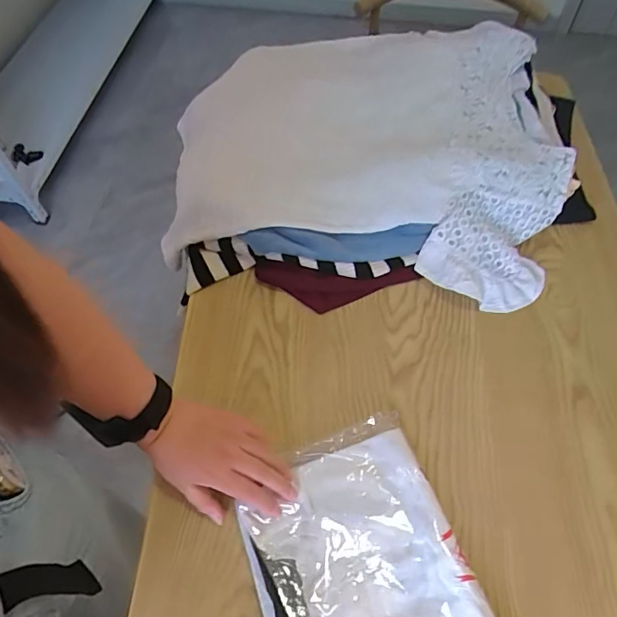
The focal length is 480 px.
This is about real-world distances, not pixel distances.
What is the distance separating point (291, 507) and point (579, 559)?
27.6cm

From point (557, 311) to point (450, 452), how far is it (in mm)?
247

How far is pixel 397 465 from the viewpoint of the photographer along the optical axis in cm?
48.7

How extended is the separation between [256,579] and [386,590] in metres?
0.12

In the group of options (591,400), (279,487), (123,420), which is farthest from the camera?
(591,400)

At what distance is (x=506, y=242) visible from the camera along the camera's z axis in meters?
0.63

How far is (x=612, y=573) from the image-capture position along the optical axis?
0.45m

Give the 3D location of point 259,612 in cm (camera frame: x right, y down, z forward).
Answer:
(-4.4, 27.4, 43.5)

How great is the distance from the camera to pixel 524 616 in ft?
1.41

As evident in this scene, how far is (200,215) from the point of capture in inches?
25.24

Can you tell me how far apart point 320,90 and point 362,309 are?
1.224 feet

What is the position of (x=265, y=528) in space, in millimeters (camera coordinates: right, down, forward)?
(-41, 208, 456)

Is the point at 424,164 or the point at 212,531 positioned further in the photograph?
the point at 424,164

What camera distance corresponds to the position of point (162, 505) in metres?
0.48

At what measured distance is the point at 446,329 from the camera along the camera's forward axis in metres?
0.59

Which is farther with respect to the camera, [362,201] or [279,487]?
[362,201]

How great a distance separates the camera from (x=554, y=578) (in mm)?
443

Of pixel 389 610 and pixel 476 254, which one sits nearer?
pixel 389 610

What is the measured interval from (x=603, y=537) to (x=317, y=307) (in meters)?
0.38

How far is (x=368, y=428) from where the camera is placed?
51.3 cm

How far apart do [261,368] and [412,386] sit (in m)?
0.17

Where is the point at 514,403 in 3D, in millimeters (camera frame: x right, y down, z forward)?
(229, 105, 536)

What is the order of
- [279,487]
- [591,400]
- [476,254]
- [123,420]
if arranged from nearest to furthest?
[123,420]
[279,487]
[591,400]
[476,254]
